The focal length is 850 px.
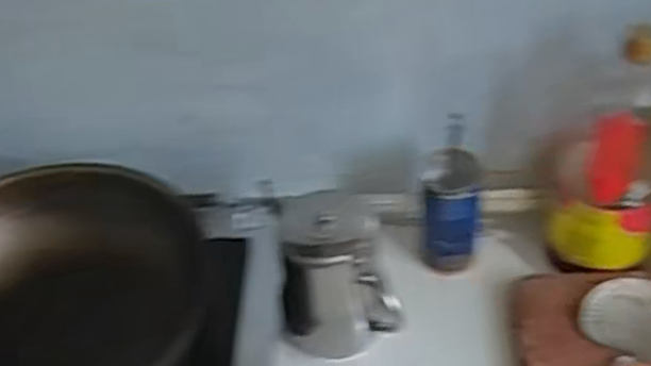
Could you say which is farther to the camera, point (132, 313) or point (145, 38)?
point (145, 38)

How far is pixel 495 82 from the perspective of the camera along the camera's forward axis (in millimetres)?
950

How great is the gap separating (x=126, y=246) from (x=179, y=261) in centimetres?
6.0

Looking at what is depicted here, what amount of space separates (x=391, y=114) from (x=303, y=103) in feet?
0.335

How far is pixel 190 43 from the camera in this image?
957mm

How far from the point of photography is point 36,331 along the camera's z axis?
0.832m

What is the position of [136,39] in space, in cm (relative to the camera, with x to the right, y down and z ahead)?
(-20.7, -15.6, 96.6)

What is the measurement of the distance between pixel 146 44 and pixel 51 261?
0.876 ft

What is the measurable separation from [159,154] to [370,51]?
0.289 m

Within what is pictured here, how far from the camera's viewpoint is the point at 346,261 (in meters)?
0.805

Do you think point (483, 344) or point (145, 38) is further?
point (145, 38)

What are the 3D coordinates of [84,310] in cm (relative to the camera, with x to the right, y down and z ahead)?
(-23.3, 12.4, 83.1)

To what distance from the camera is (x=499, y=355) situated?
0.865 m

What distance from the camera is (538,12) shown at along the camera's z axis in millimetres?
894

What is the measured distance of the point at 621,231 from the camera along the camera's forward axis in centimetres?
89.1

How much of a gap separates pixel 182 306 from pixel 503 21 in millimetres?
446

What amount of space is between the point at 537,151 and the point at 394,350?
0.291 metres

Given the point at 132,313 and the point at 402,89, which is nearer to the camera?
the point at 132,313

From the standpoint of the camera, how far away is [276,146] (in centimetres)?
101.2

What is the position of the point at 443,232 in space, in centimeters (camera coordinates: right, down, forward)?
(12.9, 5.4, 92.3)

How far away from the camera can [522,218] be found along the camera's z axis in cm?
104.6
